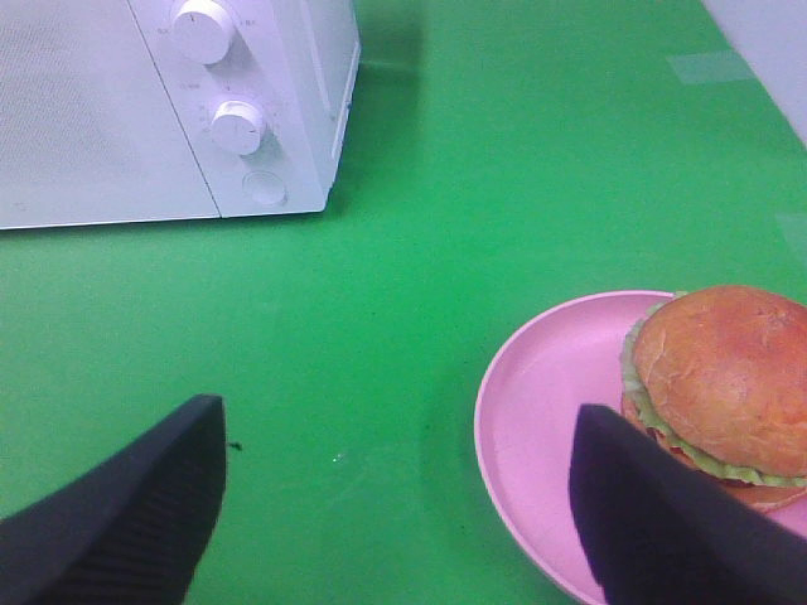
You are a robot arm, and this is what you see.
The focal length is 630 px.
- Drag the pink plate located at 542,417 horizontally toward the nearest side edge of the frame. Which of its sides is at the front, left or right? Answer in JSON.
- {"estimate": "right"}
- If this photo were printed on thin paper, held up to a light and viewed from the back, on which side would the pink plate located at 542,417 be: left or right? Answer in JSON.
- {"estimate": "left"}
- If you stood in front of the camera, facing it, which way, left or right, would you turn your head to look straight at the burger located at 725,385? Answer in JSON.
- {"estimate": "left"}
